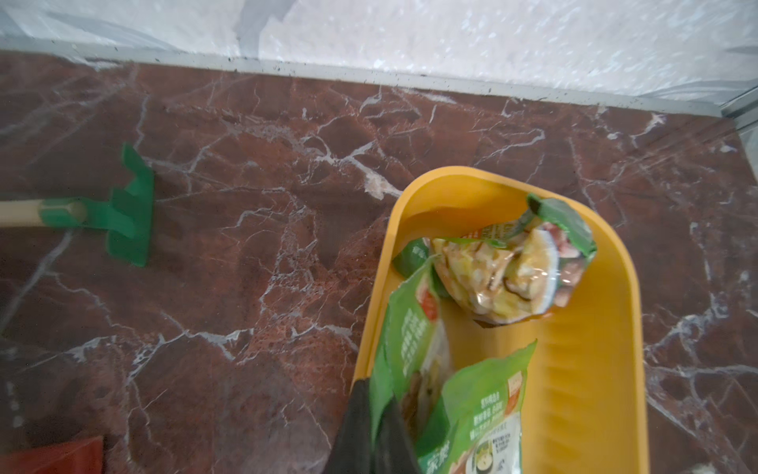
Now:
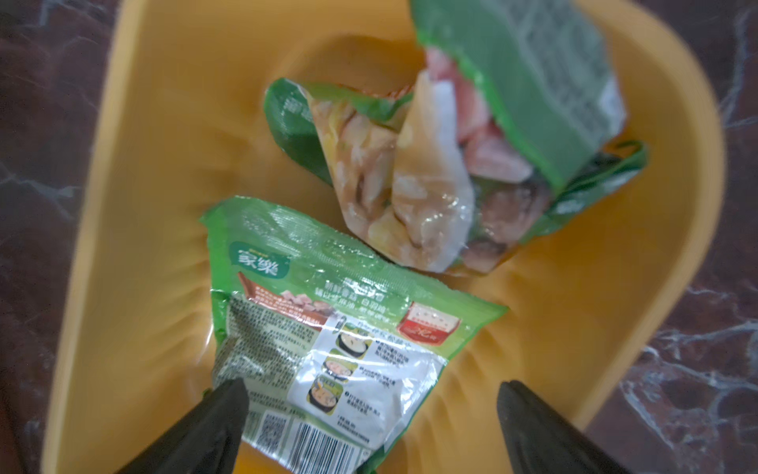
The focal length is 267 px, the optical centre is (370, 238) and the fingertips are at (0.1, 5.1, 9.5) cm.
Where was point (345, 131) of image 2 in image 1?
[476, 255]
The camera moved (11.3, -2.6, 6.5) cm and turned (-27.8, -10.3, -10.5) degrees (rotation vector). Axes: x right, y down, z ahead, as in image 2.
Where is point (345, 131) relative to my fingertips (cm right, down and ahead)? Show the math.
In image 1: (476, 255)
Lens distortion: small
Corrected for the turn = (476, 255) rotated by (27.8, 10.3, 10.5) degrees = (556, 142)
Shift in x = 556 - 345 = 211 px
Pixels from centre = 556 - 370 = 186 px
Depth = (focal length * move right - pixels from centre * move ahead) / shift = (267 * 11.3 - 186 * 6.5) / 211 = (3017.1 - 1209) / 211 = 1808.1 / 211 = 8.6 cm
Right of the camera ~ -0.8 cm
Down from the camera ~ -3.2 cm
From the fingertips = (right, down, depth) - fingertips = (-0.8, -3.2, 8.6) - (0.1, 5.1, 9.5) = (-0.9, -8.3, -0.9) cm
Between the fingers? no
